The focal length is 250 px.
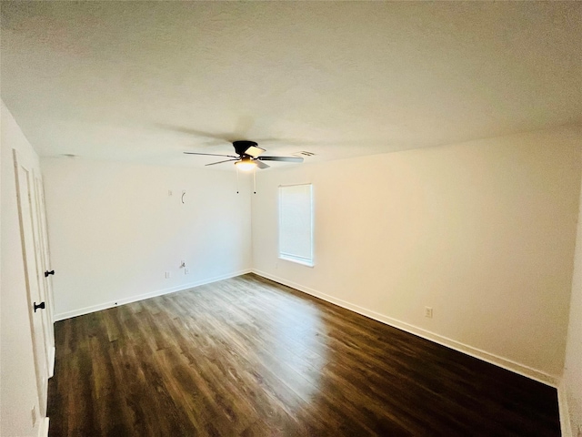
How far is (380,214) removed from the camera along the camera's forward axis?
3.36m

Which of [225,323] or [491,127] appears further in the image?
[225,323]

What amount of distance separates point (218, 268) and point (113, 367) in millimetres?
2758

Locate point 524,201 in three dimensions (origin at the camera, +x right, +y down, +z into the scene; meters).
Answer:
(2.16, -0.16, 2.27)

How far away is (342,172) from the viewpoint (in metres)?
3.78

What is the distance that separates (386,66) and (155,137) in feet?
7.05

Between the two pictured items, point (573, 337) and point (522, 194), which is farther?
point (522, 194)

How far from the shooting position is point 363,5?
0.79m

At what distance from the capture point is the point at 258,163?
274cm

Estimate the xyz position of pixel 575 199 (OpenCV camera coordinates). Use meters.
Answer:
(2.36, -0.15, 2.04)

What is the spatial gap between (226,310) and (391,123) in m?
3.35

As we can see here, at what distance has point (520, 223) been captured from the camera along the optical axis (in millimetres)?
2299

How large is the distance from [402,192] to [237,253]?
146 inches

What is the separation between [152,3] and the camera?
2.53ft

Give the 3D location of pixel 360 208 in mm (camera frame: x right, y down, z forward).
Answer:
(1019, -140, 3590)

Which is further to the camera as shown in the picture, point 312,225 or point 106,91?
point 312,225

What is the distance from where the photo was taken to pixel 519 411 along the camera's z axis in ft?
6.39

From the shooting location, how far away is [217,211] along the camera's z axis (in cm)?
509

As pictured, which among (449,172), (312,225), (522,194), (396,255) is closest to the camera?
(522,194)

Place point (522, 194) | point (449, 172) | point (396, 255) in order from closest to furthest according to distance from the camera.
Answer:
point (522, 194), point (449, 172), point (396, 255)

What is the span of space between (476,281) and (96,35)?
11.3ft

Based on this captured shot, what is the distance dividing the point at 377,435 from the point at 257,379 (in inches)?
43.1

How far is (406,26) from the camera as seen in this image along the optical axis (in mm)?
893
